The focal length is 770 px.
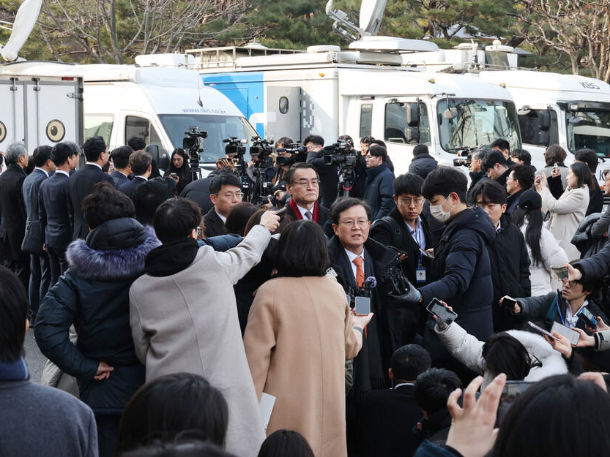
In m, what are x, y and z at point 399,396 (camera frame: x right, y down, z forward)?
(0.47, 0.83, 3.81)

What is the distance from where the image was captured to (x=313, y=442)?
3.60m

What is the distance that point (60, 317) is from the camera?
3342 millimetres

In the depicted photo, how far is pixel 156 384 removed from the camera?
1.91 m

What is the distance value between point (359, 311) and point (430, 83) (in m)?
9.62

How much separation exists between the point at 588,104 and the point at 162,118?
8845 mm

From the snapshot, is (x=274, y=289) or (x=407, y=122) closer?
(x=274, y=289)

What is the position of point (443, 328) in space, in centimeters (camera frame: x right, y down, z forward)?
(77, 55, 428)

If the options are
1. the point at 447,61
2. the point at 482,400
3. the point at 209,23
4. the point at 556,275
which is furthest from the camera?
the point at 209,23

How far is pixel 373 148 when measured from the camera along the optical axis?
8484 mm

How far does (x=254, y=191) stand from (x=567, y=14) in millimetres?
19026

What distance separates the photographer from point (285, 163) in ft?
27.7

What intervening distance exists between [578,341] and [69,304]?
2.64 m

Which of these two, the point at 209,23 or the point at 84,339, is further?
the point at 209,23

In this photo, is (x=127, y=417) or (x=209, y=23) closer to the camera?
(x=127, y=417)

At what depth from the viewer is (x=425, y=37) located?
2497 centimetres

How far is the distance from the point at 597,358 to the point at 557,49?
23.9m

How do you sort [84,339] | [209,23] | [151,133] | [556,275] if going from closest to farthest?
[84,339], [556,275], [151,133], [209,23]

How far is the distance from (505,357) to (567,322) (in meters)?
1.52

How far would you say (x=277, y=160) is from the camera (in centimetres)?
859

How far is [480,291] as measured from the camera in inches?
187

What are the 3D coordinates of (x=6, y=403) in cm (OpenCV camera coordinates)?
(-79, 47, 206)

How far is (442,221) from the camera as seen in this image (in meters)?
4.98
